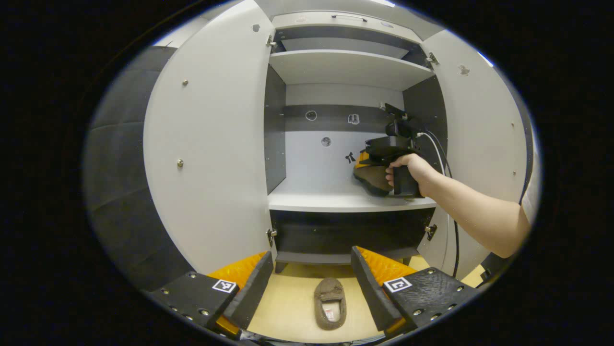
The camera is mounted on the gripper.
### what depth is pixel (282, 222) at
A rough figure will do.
About 63 cm.

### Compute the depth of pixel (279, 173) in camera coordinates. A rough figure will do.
About 52 cm.

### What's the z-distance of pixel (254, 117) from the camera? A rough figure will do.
About 27 cm.

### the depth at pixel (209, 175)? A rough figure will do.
About 16 cm.

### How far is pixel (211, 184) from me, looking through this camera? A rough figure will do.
About 17 cm.

